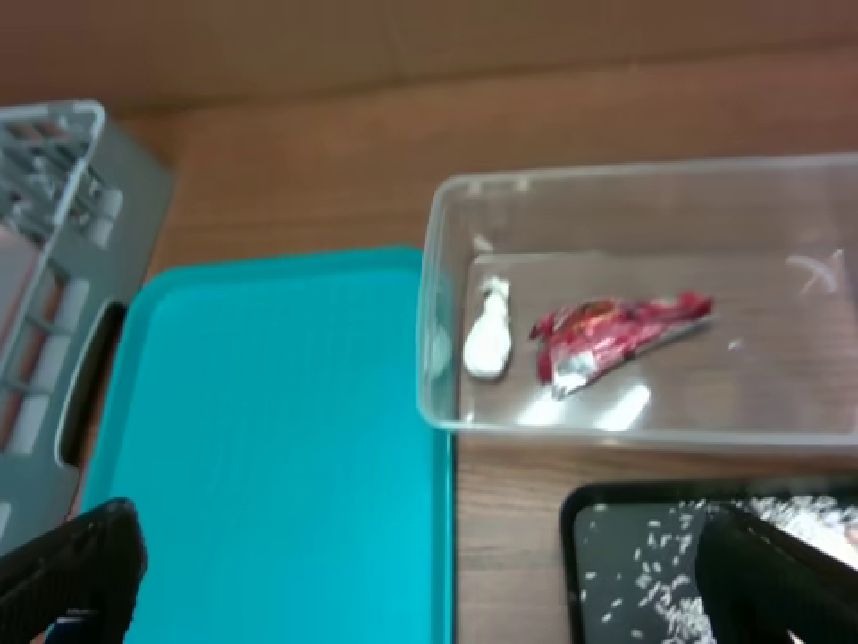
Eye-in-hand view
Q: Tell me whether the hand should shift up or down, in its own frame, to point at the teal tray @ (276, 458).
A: down
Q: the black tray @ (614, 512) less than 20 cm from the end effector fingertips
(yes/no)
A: no
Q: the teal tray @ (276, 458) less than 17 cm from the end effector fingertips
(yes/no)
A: no
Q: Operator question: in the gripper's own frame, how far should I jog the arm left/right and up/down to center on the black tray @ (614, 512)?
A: 13.4 cm right; 21.4 cm down
